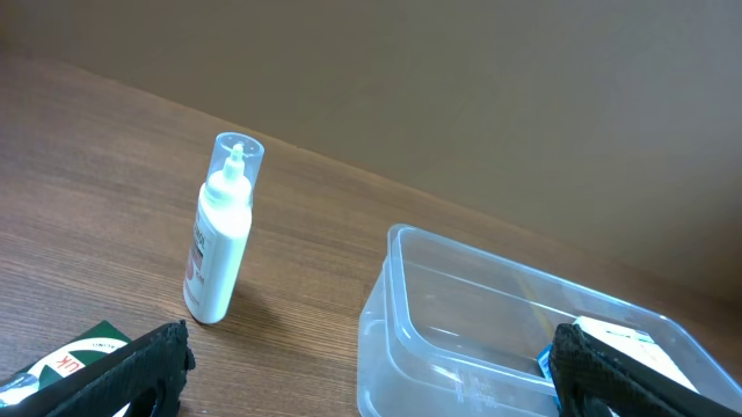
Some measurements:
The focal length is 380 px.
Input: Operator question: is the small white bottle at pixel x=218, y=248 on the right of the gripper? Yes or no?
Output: No
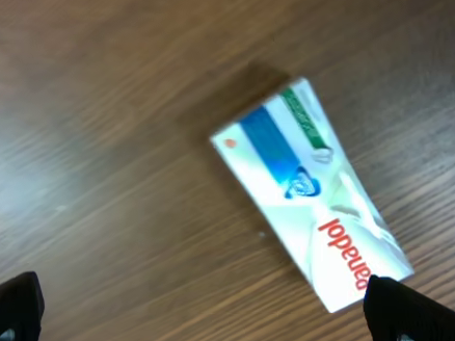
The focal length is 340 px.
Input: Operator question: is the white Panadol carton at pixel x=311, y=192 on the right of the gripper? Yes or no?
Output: Yes
